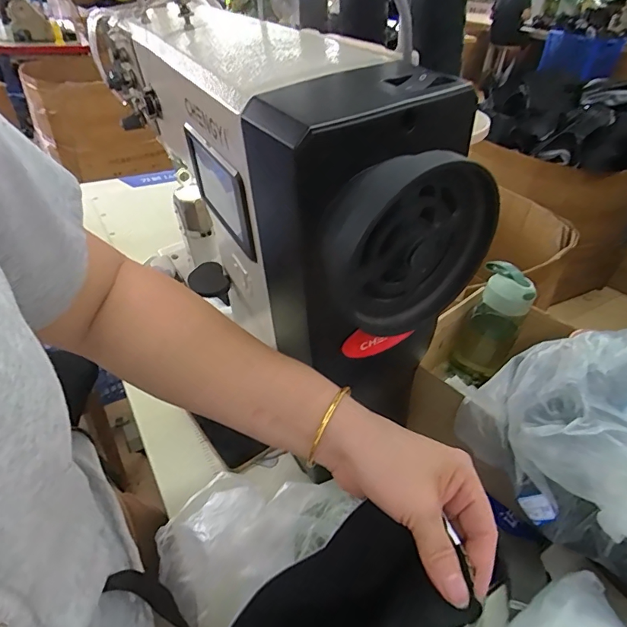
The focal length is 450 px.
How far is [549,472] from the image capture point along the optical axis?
0.40 meters

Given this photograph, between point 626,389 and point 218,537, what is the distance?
39.1 cm

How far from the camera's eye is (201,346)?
30.8 cm

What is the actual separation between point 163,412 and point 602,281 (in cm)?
244.6

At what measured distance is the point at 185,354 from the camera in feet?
1.01

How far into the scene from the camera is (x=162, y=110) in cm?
49.7

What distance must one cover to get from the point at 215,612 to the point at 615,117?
2.60 meters

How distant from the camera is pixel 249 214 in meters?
0.33

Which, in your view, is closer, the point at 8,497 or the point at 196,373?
the point at 8,497

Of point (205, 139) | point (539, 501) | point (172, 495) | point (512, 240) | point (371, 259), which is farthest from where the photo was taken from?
point (512, 240)

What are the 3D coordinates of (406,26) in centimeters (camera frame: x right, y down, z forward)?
(6.5, -20.2, 31.1)

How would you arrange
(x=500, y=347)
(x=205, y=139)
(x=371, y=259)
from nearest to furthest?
1. (x=371, y=259)
2. (x=205, y=139)
3. (x=500, y=347)

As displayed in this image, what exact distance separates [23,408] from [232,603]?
13.83 inches

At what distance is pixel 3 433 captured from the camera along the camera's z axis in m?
0.14

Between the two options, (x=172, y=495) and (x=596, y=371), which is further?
(x=172, y=495)

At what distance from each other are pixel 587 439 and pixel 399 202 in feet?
0.90

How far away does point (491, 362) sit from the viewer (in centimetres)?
68.4

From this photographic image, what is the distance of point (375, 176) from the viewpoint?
247 millimetres

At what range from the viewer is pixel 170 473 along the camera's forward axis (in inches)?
21.05

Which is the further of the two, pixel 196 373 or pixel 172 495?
pixel 172 495

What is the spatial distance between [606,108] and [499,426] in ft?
7.76

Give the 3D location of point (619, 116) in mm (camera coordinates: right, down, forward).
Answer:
(1459, -939, 2131)

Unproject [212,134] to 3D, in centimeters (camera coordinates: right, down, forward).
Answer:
(-7.9, -14.0, 34.5)
